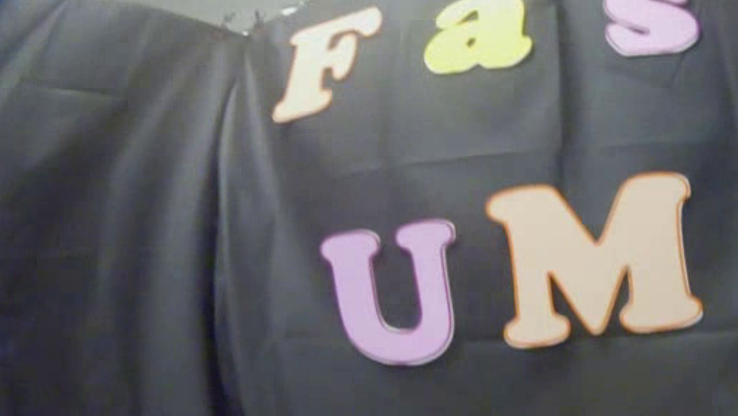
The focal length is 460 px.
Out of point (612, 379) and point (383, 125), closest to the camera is point (612, 379).
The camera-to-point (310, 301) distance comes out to 38 in.
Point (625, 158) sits 29 in from the camera.
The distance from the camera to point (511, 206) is 32 in.
